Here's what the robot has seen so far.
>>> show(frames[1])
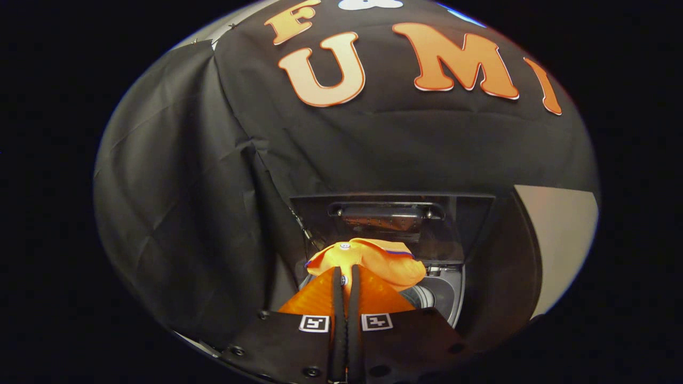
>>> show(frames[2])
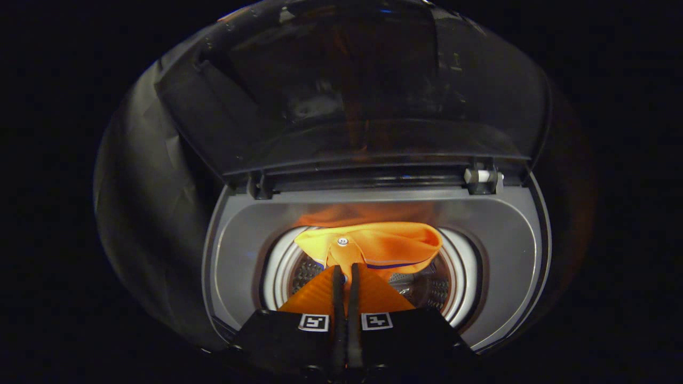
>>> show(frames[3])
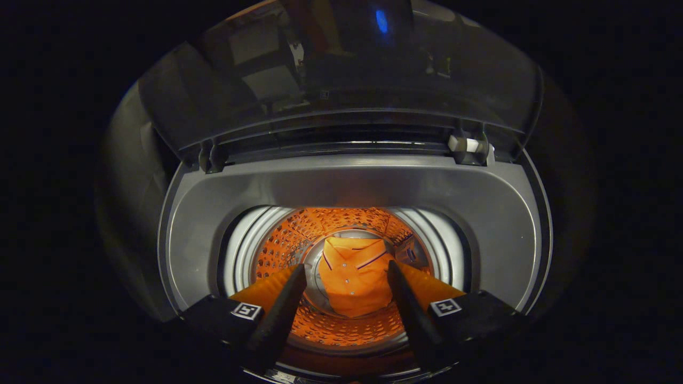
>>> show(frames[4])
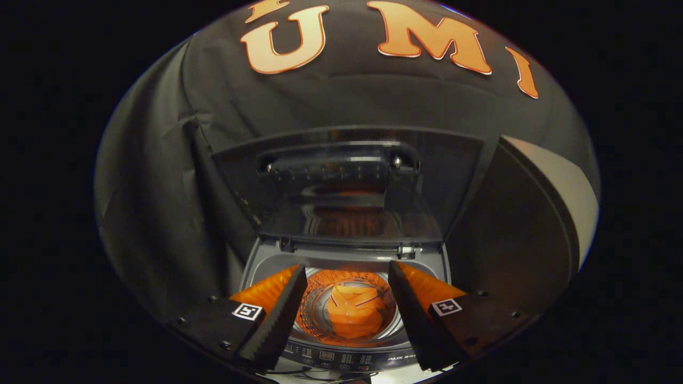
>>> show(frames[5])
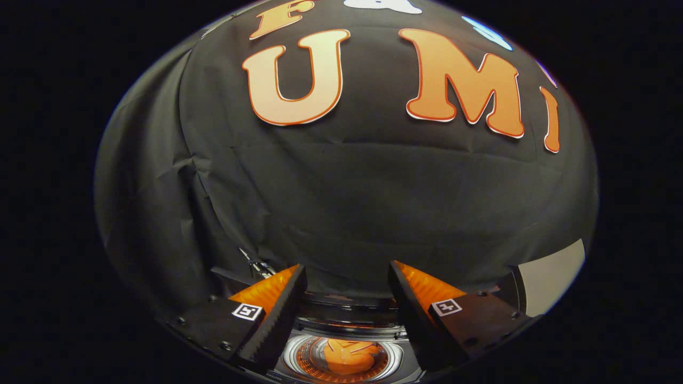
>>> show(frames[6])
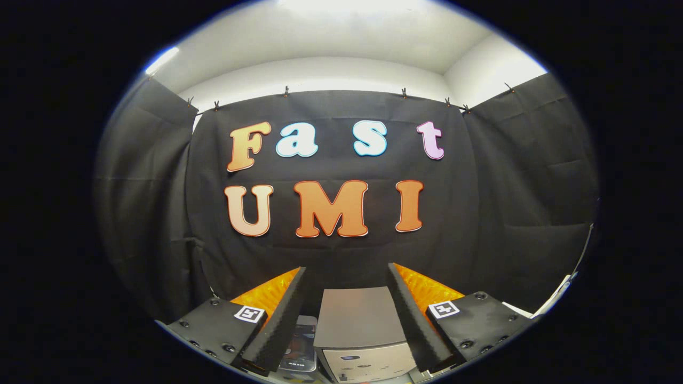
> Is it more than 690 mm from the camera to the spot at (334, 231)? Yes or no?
Yes
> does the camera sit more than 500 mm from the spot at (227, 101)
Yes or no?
Yes
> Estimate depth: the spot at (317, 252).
The distance from the camera to the spot at (317, 252) is 867 mm.
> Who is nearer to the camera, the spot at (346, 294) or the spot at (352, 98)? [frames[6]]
Looking at the spot at (346, 294) and the spot at (352, 98), the camera sits closer to the spot at (346, 294).
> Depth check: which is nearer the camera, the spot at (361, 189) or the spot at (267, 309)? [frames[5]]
In the depth comparison of the spot at (361, 189) and the spot at (267, 309), the closer one is the spot at (267, 309).
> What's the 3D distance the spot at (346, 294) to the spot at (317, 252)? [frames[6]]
The direct distance between the spot at (346, 294) and the spot at (317, 252) works out to 387 mm.
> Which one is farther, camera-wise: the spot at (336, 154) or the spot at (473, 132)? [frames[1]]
Between the spot at (473, 132) and the spot at (336, 154), the one that lies farther from the camera is the spot at (336, 154).
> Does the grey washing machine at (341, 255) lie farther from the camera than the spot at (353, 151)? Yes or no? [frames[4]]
Yes
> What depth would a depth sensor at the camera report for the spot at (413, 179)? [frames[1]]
As far as I can tell, the spot at (413, 179) is 634 mm from the camera.
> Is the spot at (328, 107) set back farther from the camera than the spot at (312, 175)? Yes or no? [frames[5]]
No
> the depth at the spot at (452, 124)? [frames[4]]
The estimated depth of the spot at (452, 124) from the camera is 431 mm.
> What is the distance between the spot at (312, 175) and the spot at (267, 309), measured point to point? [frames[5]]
The Euclidean distance from the spot at (312, 175) to the spot at (267, 309) measures 453 mm.
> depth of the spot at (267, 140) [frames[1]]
The z-distance from the camera to the spot at (267, 140) is 674 mm.
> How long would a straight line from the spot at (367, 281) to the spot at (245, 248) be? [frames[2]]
The spot at (367, 281) and the spot at (245, 248) sit about 167 mm from each other.
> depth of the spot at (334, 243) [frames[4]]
Seen from the camera, the spot at (334, 243) lies at a depth of 309 mm.
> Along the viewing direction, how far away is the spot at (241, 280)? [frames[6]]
The estimated depth of the spot at (241, 280) from the camera is 854 mm.
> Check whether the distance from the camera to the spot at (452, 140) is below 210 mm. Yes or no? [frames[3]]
Yes
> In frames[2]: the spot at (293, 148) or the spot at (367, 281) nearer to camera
Between the spot at (293, 148) and the spot at (367, 281), the one that comes first in depth is the spot at (367, 281).
